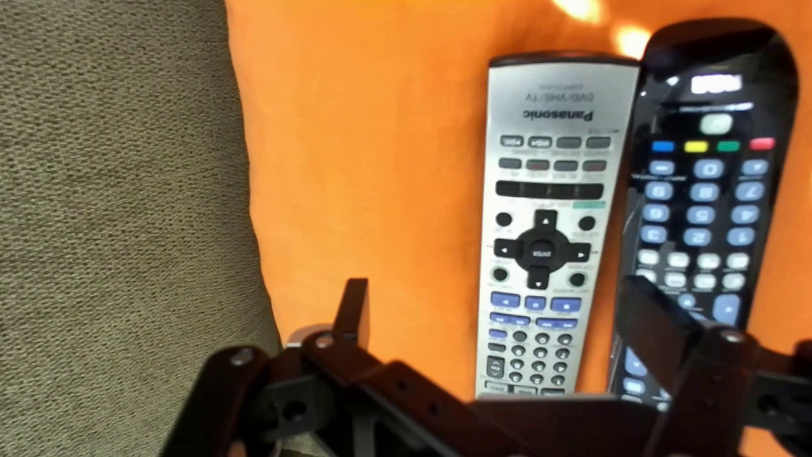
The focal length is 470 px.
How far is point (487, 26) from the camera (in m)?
0.174
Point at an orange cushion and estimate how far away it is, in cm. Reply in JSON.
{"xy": [362, 72], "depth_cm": 19.1}
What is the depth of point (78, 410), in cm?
27.2
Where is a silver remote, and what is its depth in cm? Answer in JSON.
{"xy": [559, 92], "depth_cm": 16.1}
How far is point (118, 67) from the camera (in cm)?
24.8
